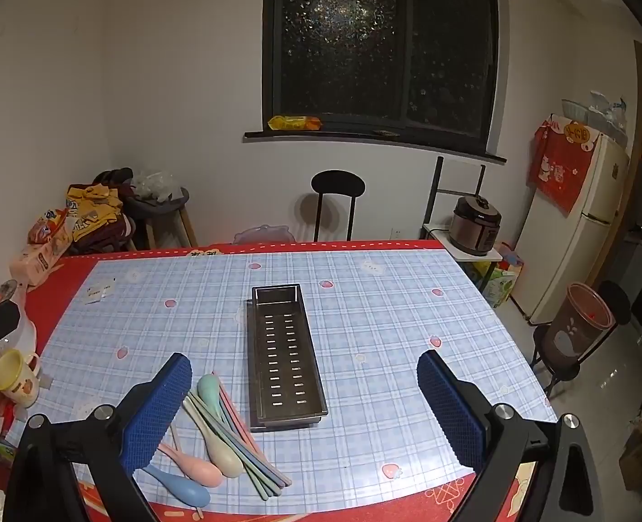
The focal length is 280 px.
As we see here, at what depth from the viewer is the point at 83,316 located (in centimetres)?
46.4

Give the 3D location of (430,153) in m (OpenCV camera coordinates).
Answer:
(0.617, -0.599, 1.401)

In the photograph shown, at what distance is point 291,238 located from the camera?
1.48 metres

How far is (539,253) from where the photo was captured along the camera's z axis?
1.45 metres

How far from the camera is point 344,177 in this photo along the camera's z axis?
122.5cm

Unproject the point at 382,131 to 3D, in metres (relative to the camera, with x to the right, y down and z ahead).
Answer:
(0.331, -0.687, 1.348)

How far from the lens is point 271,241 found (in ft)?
4.72

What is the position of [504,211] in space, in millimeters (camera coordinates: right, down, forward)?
(1329, -367, 1685)

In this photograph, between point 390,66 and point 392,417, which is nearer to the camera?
point 392,417

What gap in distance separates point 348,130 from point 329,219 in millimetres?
497

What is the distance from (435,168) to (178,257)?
1396mm

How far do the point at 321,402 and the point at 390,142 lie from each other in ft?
4.37

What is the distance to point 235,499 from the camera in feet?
0.82

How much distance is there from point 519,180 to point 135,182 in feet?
7.60

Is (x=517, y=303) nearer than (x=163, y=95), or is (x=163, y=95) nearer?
(x=163, y=95)

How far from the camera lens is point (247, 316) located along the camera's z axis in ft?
1.75

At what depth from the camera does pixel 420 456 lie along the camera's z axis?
12.37 inches

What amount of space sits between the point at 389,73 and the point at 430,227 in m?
0.93

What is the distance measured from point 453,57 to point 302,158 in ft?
3.72

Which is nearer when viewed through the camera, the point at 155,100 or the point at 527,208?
the point at 155,100

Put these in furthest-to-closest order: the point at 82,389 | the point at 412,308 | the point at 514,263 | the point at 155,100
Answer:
the point at 514,263, the point at 155,100, the point at 412,308, the point at 82,389

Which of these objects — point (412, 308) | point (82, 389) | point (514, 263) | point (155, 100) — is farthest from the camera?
point (514, 263)

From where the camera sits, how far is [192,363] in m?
0.42
